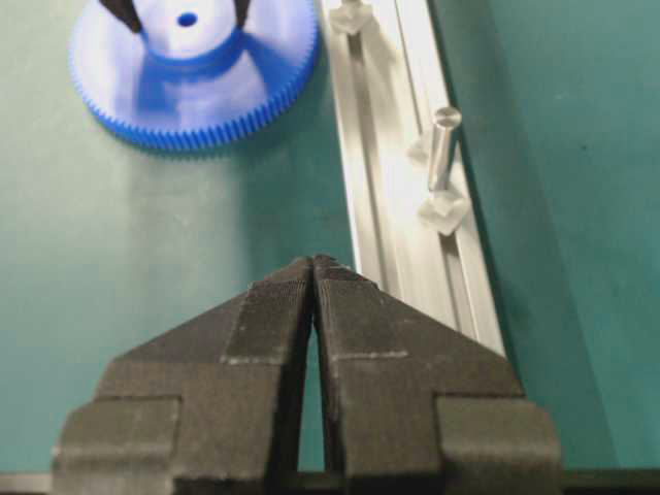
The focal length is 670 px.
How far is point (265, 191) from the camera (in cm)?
35.5
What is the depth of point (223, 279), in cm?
33.5
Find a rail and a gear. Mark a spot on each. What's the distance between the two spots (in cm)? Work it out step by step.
Rail: at (382, 186), depth ≈ 33.4 cm
Gear: at (197, 103), depth ≈ 36.5 cm
Gap across the image ≈ 10.9 cm
Depth gap = 36.5 - 33.4 = 3.1 cm
Total distance = √(gap across the image² + depth gap²) = √(10.9² + 3.1²) = 11.3 cm
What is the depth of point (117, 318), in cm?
33.0
